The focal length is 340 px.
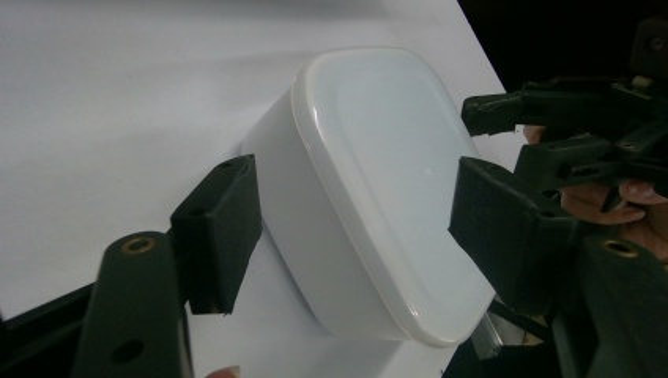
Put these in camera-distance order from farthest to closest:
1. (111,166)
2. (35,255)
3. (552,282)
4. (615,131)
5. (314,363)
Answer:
(615,131) > (314,363) > (111,166) > (35,255) > (552,282)

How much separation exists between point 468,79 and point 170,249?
1.415 ft

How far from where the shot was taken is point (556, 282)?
0.08 metres

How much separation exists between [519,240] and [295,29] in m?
0.21

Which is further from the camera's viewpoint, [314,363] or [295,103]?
[314,363]

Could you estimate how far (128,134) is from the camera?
137 millimetres

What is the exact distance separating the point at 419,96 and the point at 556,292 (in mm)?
123

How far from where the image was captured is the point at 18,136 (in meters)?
0.11

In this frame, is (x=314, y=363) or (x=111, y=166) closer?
(x=111, y=166)

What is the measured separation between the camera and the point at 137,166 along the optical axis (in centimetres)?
13.6

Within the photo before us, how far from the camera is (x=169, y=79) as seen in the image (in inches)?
6.21

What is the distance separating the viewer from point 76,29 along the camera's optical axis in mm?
138

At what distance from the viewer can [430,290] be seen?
0.14m

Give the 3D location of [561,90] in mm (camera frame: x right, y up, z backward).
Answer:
(150, 65, -224)

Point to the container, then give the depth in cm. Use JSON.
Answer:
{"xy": [377, 181], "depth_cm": 13.6}

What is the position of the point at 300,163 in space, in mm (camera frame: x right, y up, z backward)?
(-13, 10, -134)

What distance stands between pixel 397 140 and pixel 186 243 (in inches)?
4.14

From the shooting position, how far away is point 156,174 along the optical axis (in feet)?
0.46
